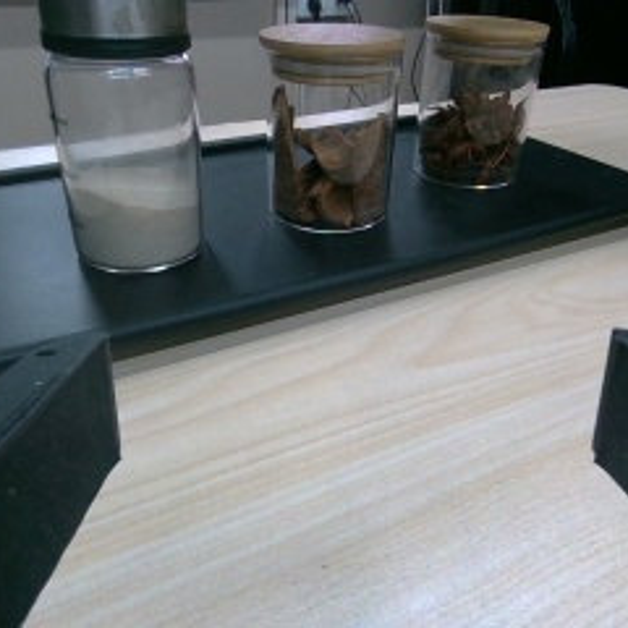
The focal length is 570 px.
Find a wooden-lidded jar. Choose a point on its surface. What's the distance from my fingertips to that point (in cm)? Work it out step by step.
Where the fingertips would meet: at (359, 352), depth ≈ 11.4 cm
Wooden-lidded jar: at (333, 58), depth ≈ 23.9 cm
Forward = object depth − fingertip depth = 23.9 − 11.4 = 12.5 cm
Right of the fingertips ≈ 0.0 cm
Down from the fingertips ≈ -11.5 cm
Total distance = √(forward² + right² + down²) = √(12.5² + 0.0² + (-11.5)²) = 17.0 cm
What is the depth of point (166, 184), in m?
0.231
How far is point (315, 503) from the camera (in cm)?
15.9
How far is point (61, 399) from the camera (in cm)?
7.9
